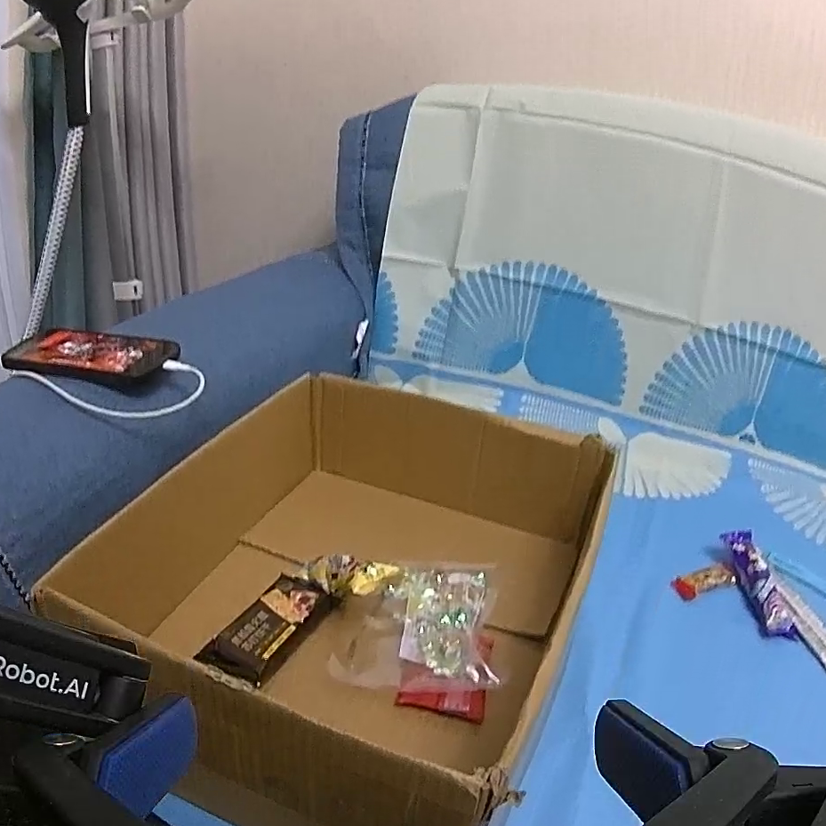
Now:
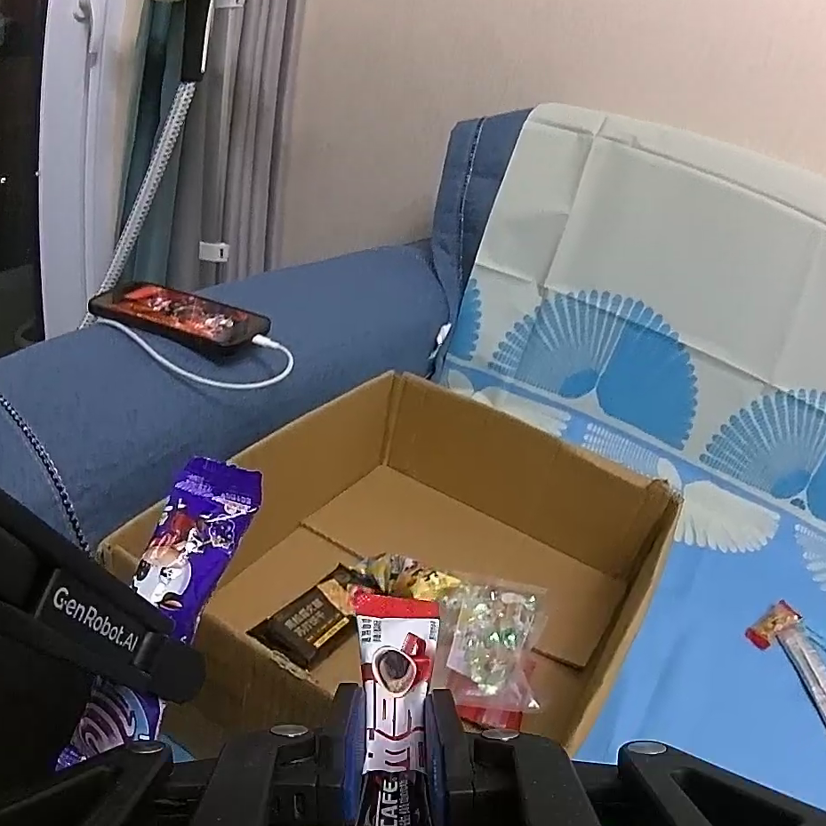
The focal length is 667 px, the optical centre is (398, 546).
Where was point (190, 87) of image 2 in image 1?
[78, 131]
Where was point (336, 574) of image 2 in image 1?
[279, 584]
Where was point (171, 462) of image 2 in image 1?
[98, 499]
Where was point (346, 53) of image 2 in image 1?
[230, 73]
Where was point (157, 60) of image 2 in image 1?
[46, 109]
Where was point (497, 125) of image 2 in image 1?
[384, 116]
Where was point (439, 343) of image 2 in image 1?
[360, 341]
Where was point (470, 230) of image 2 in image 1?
[373, 224]
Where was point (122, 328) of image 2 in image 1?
[35, 377]
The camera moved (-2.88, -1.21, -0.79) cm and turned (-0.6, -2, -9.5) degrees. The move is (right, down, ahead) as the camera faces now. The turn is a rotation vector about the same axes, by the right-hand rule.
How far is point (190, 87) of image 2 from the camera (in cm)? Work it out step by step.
Match in image 1: (78, 131)
Lens distortion: too large to triangulate
Depth by eye ~ 72.5 cm
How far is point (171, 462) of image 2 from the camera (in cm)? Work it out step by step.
Match in image 1: (98, 499)
Lens distortion: too large to triangulate
Depth by eye ~ 47.7 cm
